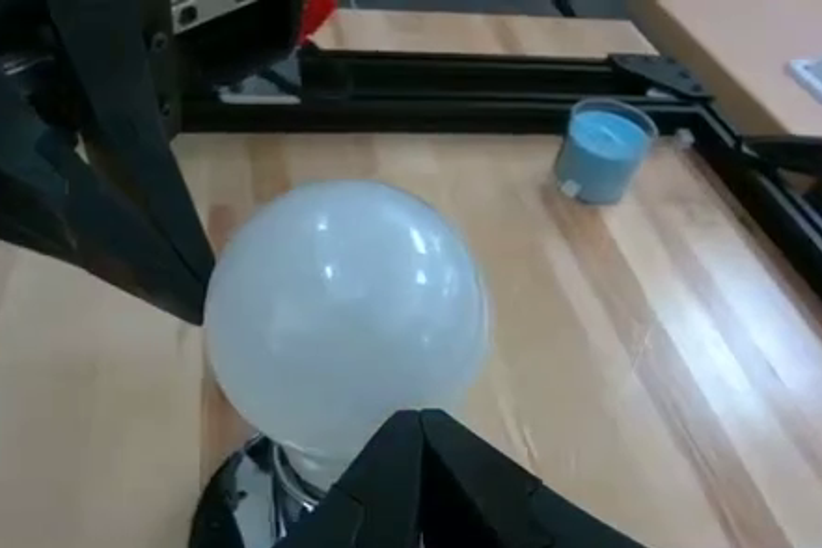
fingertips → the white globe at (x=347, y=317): 1 inch
